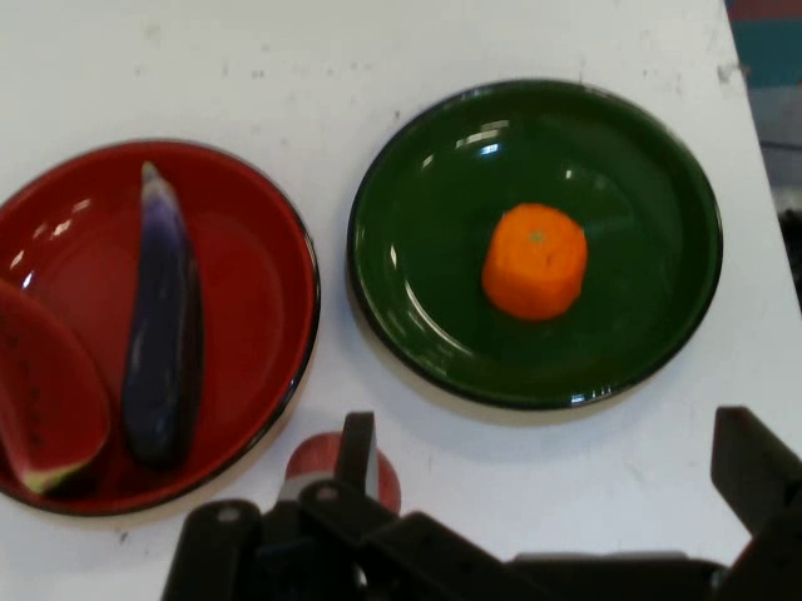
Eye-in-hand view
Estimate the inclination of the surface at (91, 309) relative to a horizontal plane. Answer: 2 degrees
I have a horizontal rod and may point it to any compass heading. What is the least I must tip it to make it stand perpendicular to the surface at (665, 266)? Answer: 69 degrees
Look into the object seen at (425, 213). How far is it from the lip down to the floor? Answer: 2.8 centimeters
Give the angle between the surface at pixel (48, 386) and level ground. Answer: 65 degrees
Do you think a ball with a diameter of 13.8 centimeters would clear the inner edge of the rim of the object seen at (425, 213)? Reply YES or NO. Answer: YES
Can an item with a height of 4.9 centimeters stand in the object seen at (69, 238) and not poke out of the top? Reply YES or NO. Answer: NO
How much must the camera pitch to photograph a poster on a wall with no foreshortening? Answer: 66 degrees
